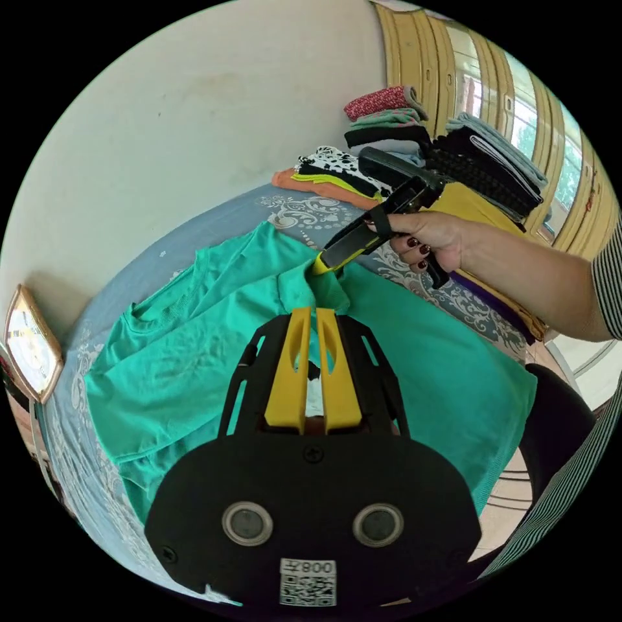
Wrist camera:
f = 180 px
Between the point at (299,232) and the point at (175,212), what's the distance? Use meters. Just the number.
0.555

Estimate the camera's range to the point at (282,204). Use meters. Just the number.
0.579

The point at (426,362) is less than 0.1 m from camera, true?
no

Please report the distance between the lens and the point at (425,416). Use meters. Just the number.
0.196

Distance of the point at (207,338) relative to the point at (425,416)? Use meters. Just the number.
0.358

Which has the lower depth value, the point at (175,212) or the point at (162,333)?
point at (162,333)

